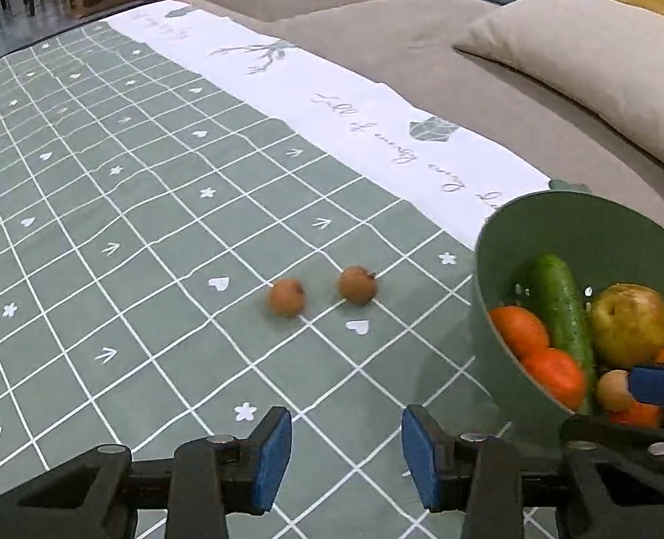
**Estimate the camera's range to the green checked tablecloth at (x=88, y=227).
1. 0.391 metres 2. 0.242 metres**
1

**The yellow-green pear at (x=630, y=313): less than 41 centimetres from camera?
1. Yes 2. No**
1

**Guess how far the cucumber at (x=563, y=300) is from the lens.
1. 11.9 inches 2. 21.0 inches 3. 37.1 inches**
1

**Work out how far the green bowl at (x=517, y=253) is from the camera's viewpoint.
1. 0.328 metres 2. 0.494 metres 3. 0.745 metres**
1

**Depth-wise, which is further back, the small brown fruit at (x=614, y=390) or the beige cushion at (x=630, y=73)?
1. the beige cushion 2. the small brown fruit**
1

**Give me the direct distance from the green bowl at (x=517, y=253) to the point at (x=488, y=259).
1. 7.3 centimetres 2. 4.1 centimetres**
2

